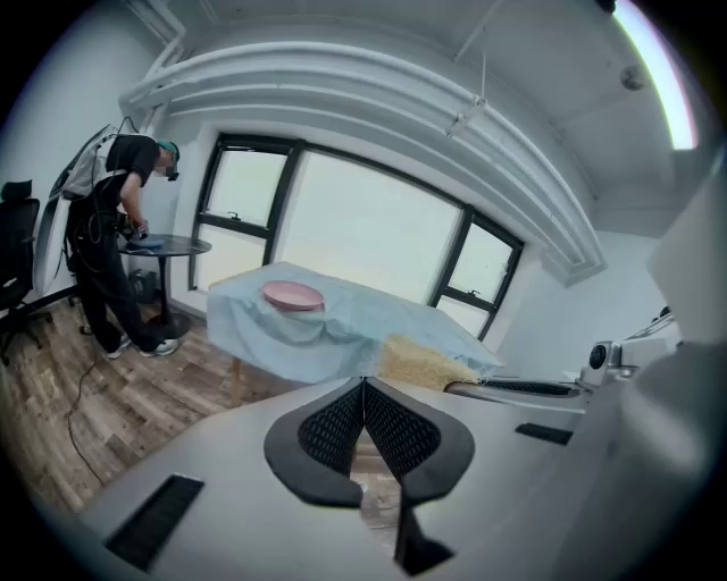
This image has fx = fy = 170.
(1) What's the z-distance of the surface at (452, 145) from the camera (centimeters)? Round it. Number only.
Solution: 101
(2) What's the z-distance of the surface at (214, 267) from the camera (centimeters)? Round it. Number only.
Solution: 143
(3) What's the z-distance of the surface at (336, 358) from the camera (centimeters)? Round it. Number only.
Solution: 59
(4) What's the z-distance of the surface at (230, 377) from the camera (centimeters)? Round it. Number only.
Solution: 88
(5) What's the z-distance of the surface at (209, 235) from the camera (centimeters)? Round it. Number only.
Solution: 134
